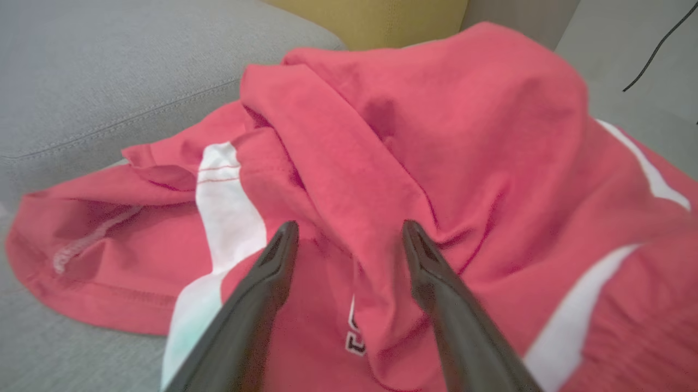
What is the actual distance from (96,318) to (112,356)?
0.063 ft

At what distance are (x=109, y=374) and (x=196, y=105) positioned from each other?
1.110ft

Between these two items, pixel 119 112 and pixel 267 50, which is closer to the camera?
pixel 119 112

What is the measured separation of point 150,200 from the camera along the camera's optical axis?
0.148 meters

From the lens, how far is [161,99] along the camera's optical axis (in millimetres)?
326

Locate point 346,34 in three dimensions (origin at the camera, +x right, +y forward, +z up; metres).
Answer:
(-0.005, 0.534, 0.352)

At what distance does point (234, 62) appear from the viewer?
379mm

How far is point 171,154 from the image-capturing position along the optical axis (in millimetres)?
149

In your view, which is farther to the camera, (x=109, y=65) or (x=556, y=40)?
(x=556, y=40)

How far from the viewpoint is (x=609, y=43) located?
66.6 centimetres

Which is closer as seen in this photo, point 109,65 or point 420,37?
point 109,65

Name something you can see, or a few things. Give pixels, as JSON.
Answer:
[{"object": "garment", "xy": [491, 136]}]

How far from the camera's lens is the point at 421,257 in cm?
8.5

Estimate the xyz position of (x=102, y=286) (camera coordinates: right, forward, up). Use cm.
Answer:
(-11.6, 12.1, -3.7)

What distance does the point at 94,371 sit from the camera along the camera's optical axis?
100 millimetres

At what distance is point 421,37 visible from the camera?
558mm

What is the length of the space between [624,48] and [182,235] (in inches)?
41.39
